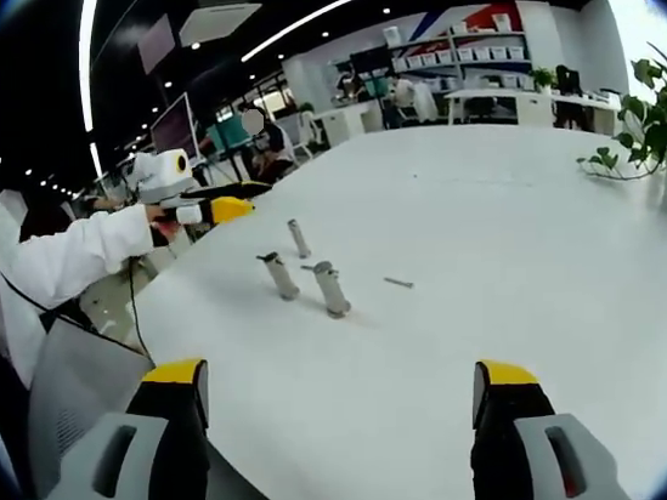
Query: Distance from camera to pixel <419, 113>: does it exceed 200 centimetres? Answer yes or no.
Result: Yes
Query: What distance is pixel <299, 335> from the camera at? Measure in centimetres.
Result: 27.2
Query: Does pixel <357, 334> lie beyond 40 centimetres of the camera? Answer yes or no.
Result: No
